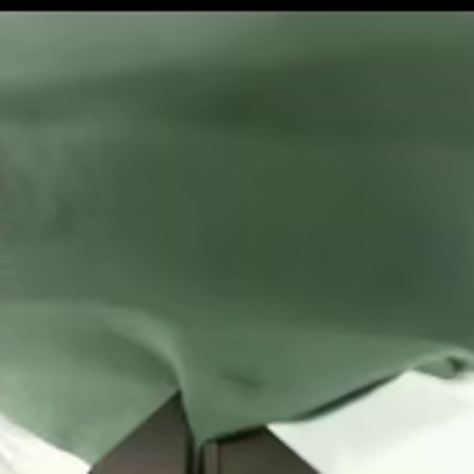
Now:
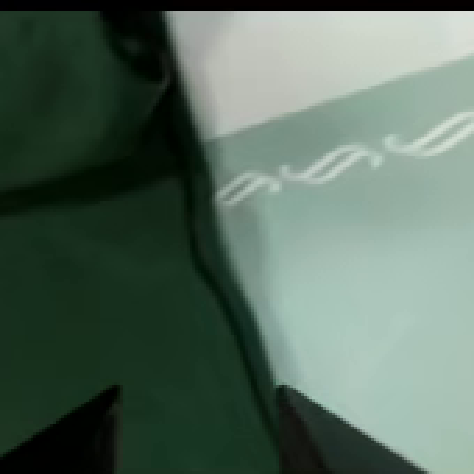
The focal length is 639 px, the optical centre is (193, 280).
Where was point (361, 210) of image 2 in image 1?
out of view
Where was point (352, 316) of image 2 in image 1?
out of view
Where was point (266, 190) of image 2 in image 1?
out of view
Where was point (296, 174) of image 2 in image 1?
out of view
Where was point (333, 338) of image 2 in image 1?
out of view
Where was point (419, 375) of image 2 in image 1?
out of view
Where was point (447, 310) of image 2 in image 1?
out of view
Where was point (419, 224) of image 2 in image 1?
out of view
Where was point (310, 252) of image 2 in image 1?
out of view
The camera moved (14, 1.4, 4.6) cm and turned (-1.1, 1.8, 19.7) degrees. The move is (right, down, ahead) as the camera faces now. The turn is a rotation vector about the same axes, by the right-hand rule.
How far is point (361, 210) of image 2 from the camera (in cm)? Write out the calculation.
Match in image 1: out of view, so can't triangulate
Depth: about 20.7 cm
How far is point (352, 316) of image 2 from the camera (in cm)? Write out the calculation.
Match in image 1: out of view, so can't triangulate
Depth: about 22.1 cm
